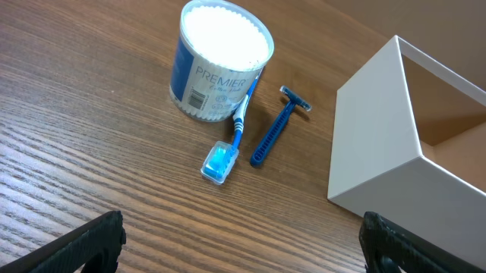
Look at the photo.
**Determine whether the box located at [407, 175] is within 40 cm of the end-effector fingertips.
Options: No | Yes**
Yes

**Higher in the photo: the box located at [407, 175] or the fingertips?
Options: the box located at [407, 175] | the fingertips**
the box located at [407, 175]

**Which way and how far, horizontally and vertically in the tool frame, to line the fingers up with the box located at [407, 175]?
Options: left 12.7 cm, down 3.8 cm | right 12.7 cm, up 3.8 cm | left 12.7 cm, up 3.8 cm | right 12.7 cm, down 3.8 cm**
right 12.7 cm, down 3.8 cm

